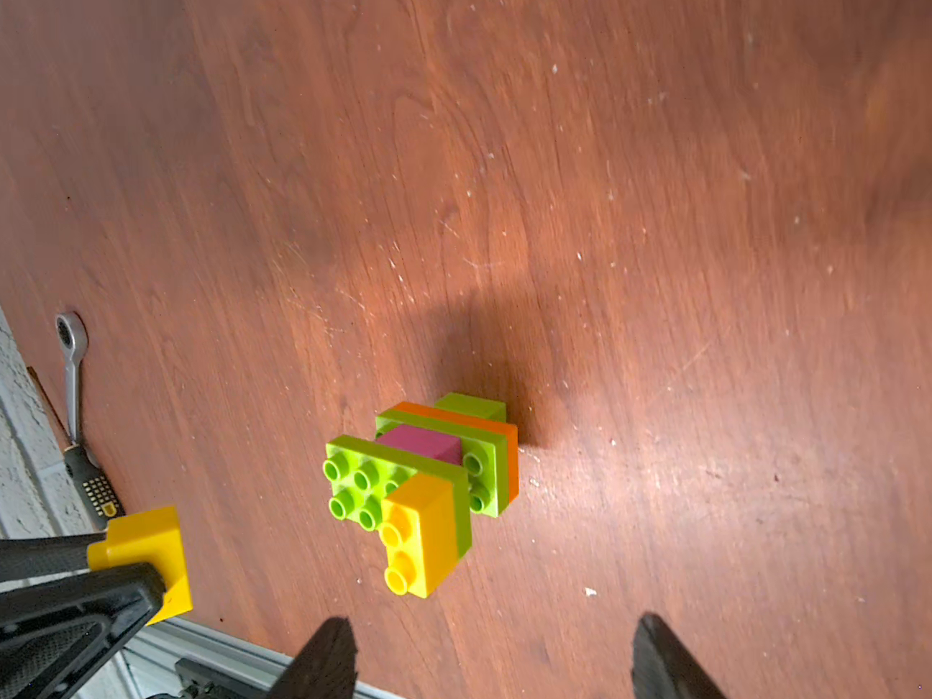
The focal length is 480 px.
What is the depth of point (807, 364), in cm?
16.1
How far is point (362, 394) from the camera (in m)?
0.276
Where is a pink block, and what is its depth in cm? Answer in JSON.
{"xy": [416, 440], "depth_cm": 19.5}
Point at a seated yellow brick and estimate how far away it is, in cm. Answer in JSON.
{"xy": [416, 509], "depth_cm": 15.5}
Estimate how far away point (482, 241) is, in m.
0.210
